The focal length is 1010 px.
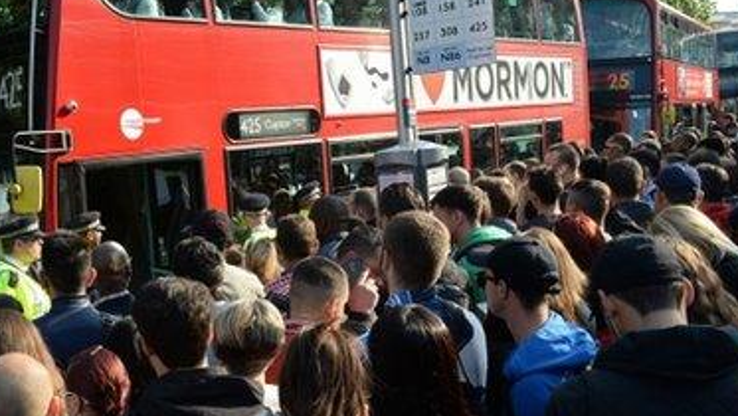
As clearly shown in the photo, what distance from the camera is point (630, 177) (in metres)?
6.55

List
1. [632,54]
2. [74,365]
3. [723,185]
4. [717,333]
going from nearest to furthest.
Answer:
[717,333], [74,365], [723,185], [632,54]

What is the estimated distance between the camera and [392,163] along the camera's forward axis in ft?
23.2

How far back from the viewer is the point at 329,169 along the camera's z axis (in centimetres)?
951

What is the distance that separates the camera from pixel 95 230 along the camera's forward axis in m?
6.57

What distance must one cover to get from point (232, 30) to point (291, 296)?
5336 millimetres

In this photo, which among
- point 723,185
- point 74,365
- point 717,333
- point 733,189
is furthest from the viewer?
point 733,189

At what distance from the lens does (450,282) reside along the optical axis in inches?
165

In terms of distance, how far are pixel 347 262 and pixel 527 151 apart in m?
9.61

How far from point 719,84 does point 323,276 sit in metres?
31.5

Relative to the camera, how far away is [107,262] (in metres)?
4.98

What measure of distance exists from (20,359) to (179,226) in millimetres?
5487

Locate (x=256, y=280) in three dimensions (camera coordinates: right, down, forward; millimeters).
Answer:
(-573, 367, 5108)

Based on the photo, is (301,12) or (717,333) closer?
(717,333)

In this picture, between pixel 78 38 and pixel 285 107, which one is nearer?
pixel 78 38

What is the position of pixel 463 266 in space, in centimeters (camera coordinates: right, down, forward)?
(45, 28, 488)

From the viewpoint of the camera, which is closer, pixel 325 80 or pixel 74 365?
pixel 74 365

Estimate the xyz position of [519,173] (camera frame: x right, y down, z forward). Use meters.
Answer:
(1.25, -0.29, 8.55)

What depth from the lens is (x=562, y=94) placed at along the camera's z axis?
1433cm

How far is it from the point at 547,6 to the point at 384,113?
4.80m

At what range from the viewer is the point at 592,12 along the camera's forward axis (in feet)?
66.5

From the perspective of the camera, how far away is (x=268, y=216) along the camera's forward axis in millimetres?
8143

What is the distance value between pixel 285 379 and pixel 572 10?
43.0 feet
